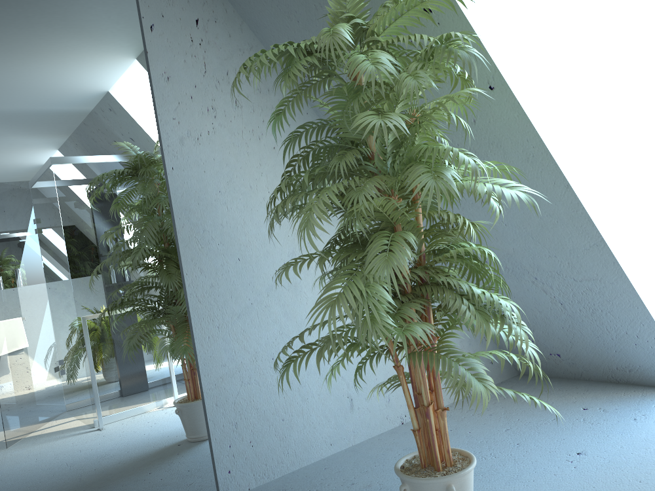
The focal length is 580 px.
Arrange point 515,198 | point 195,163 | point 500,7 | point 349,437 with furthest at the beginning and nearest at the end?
point 349,437, point 195,163, point 500,7, point 515,198

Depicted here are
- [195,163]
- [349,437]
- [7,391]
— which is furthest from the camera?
[349,437]

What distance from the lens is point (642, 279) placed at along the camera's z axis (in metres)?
2.84

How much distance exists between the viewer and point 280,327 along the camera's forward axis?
2918mm

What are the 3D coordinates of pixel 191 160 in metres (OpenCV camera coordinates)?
(-0.64, -0.40, 2.74)

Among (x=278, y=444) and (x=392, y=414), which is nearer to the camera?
(x=278, y=444)

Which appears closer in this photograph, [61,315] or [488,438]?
[61,315]

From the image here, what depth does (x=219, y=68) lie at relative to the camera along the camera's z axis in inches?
113

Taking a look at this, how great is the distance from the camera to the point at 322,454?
118 inches

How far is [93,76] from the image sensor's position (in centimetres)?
253

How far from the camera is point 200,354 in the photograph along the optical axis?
2663mm

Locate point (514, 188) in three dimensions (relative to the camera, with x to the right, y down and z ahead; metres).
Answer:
(0.55, -0.17, 1.69)

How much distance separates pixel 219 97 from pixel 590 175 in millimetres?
1798

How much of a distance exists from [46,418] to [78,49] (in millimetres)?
1541

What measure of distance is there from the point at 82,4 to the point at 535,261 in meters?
2.49

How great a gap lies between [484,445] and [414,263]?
123 centimetres

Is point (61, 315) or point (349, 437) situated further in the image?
point (349, 437)

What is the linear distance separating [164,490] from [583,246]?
222 cm

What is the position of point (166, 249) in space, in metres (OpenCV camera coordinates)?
(-0.73, 0.02, 2.64)

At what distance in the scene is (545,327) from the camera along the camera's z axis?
11.2 feet

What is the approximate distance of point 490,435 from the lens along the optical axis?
2.91 metres

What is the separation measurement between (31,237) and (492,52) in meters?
1.99

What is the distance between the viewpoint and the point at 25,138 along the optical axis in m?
2.35
